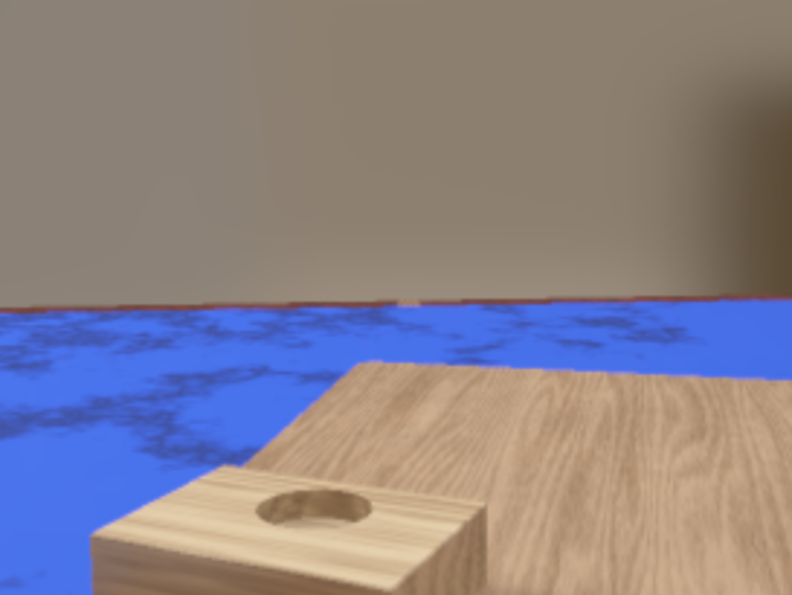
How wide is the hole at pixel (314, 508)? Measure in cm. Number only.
3.0
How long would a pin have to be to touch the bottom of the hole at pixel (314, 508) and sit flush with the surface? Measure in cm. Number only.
0.8
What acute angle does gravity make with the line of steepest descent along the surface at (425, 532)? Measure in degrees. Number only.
89
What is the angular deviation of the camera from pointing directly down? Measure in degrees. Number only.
80
